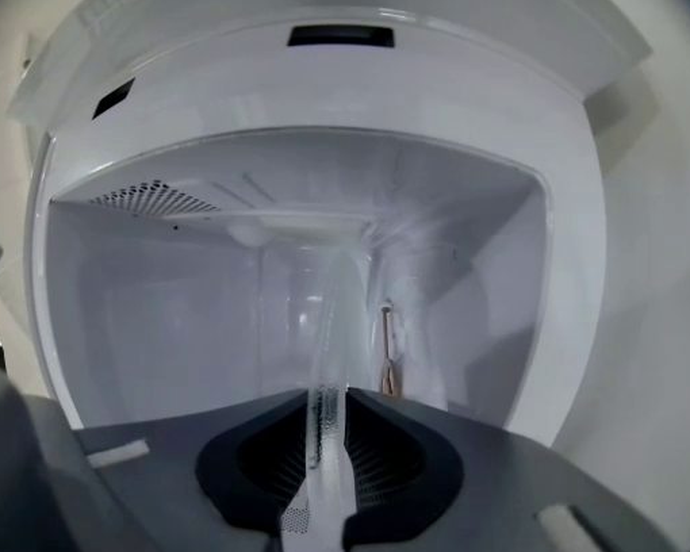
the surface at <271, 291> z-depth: 28.9 centimetres
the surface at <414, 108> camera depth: 3.4 centimetres
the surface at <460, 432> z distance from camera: 5.6 centimetres
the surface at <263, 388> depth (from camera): 28.8 centimetres
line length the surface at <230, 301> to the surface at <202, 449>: 20.3 centimetres
